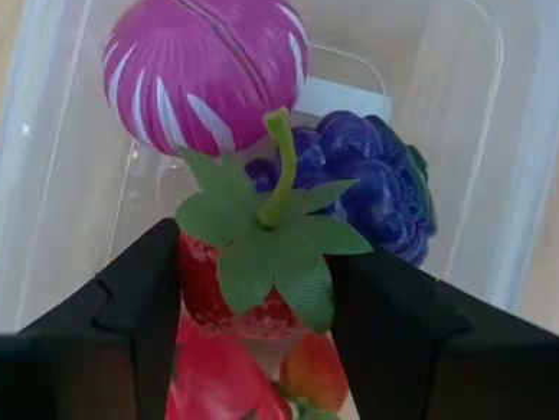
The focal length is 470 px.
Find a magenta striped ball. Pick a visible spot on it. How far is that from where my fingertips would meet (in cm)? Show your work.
Where the fingertips would meet: pixel (257, 245), depth ≈ 11.0 cm
Magenta striped ball: pixel (205, 49), depth ≈ 10.6 cm
Forward = object depth - fingertip depth = 10.6 - 11.0 = -0.4 cm
Right of the fingertips ≈ -1.2 cm
Down from the fingertips ≈ -4.5 cm
Distance = √(forward² + right² + down²) = √((-0.4)² + (-1.2)² + (-4.5)²) = 4.7 cm
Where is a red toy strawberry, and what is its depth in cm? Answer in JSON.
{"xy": [254, 241], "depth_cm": 8.5}
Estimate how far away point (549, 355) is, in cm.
4.2
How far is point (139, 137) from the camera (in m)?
0.116
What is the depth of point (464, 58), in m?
0.152
